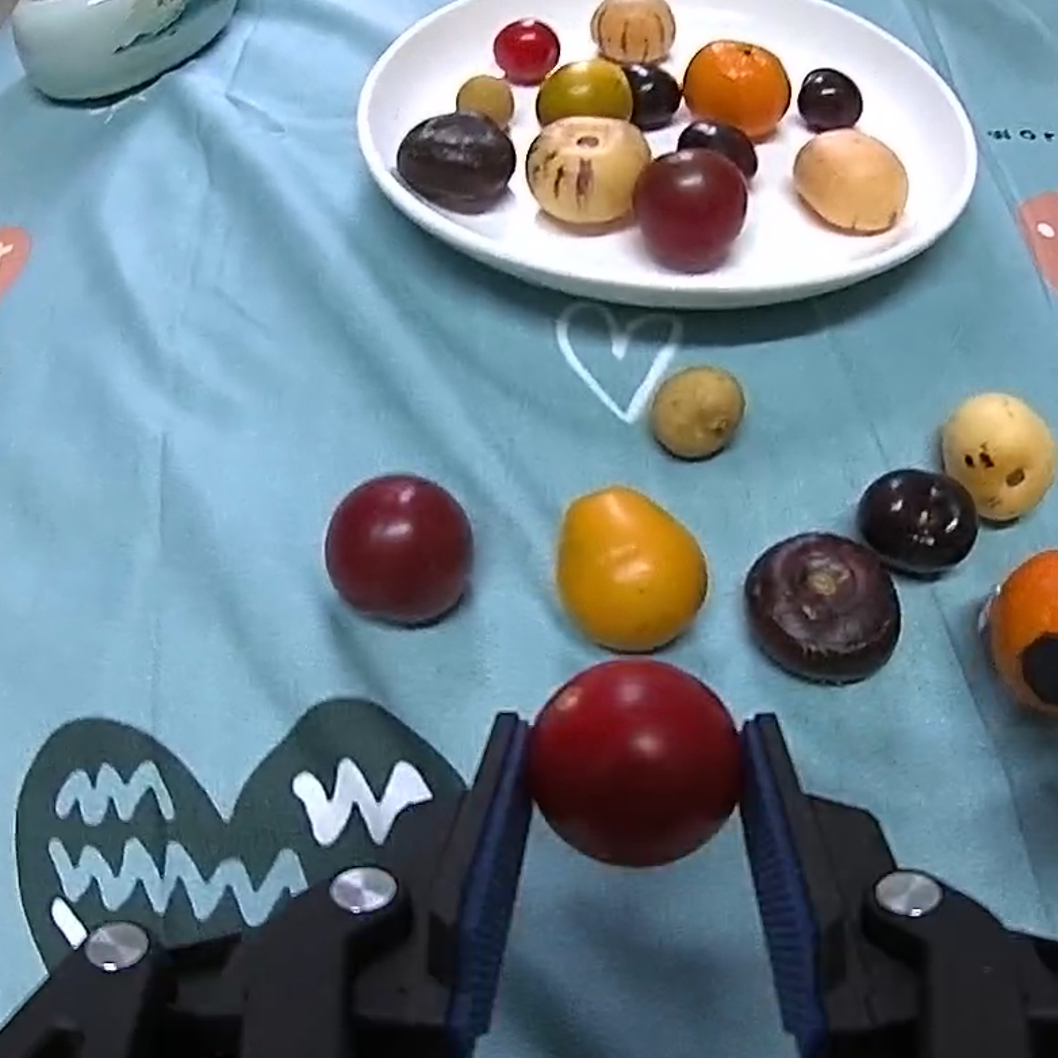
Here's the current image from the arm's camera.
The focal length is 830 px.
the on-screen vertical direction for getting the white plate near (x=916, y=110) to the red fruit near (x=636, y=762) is down
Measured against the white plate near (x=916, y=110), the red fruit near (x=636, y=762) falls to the left in the image.
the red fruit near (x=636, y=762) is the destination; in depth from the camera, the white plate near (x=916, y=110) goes closer
